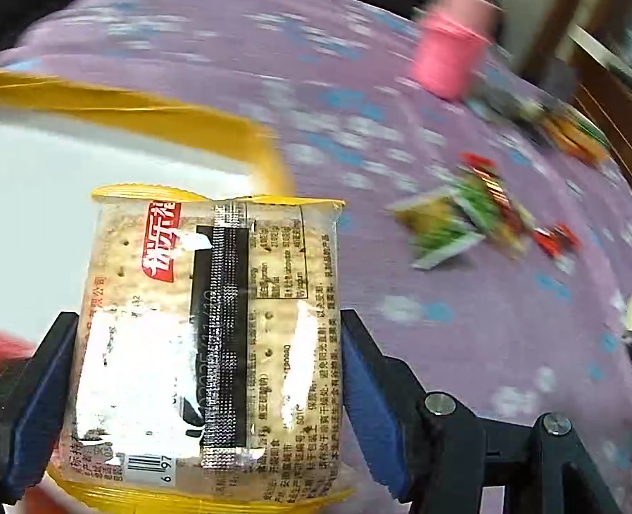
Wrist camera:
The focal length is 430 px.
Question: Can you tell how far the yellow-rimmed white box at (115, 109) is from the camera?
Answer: 25.0 cm.

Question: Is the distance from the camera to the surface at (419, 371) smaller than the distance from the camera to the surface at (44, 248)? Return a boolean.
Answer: False

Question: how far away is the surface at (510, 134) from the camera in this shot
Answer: 54.2 cm.

